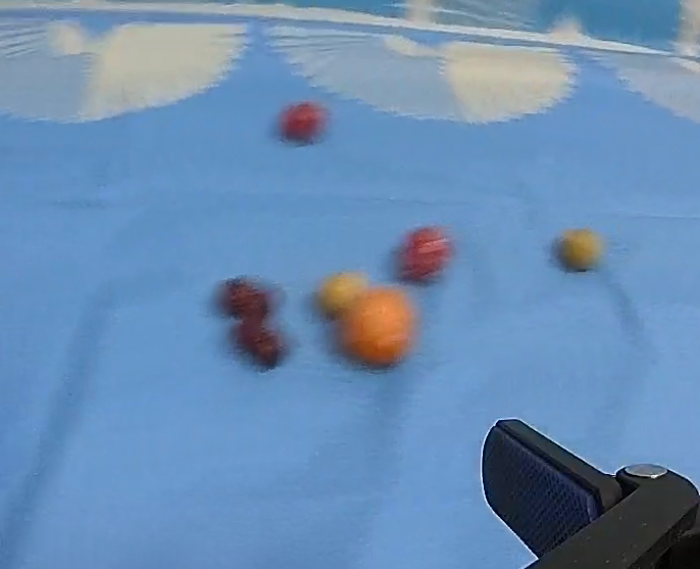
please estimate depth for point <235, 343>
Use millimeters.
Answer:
393
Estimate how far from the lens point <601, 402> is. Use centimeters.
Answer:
37.9
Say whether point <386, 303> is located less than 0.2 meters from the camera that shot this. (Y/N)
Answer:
N.
